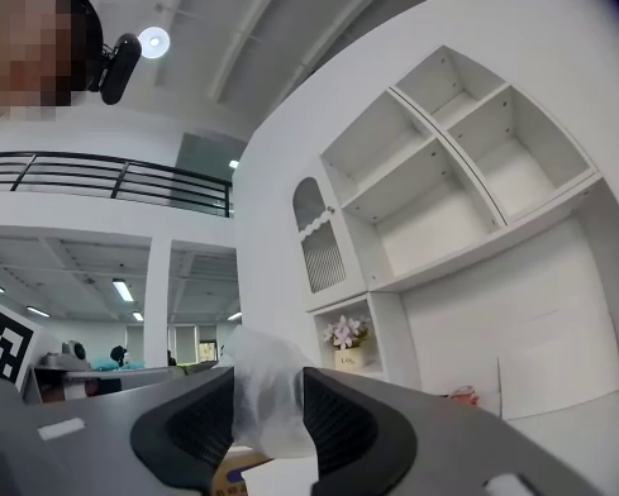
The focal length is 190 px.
proximity winner the spot at pixel (148,330) vs the spot at pixel (347,423) ... The spot at pixel (347,423)
point-to-point distance the spot at pixel (268,320)–the spot at pixel (309,132) ... 1.5 m
depth at the spot at pixel (309,132) ... 1.4 m
the spot at pixel (195,306) depth estimate ... 4.4 m
